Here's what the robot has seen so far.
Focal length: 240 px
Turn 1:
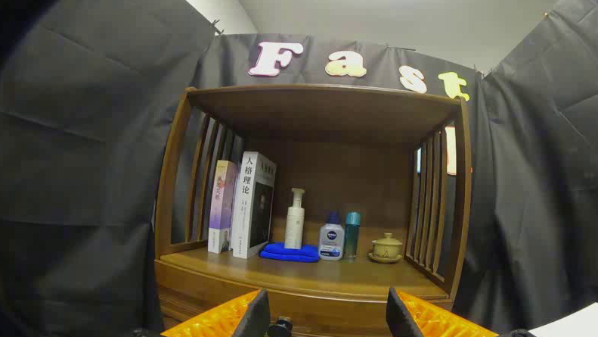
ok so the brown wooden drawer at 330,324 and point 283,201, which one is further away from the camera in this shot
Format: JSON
{"answer": "point 283,201"}
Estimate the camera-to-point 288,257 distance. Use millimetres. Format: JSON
{"answer_mm": 532}
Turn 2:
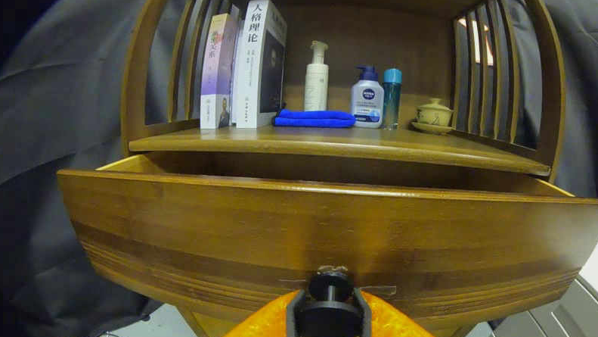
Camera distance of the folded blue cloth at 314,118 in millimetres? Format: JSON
{"answer_mm": 407}
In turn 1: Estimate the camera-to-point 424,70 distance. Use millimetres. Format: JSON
{"answer_mm": 1350}
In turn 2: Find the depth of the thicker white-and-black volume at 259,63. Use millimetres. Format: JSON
{"answer_mm": 358}
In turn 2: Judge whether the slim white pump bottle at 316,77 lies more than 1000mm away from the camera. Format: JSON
{"answer": false}
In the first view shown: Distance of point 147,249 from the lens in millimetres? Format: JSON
{"answer_mm": 806}
